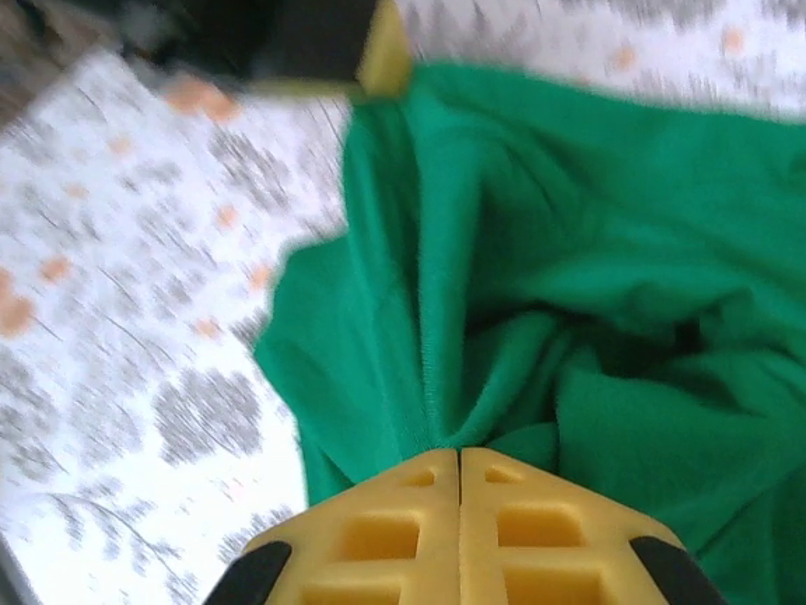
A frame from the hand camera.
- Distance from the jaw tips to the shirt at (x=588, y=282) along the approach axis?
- 105 mm.
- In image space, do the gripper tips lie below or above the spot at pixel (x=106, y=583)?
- In the frame, the gripper tips are above the spot at pixel (x=106, y=583).
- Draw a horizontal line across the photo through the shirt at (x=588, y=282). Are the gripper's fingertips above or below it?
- In the photo, the gripper's fingertips are below the shirt at (x=588, y=282).
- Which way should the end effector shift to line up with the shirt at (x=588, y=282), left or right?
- Right, judging by the image.
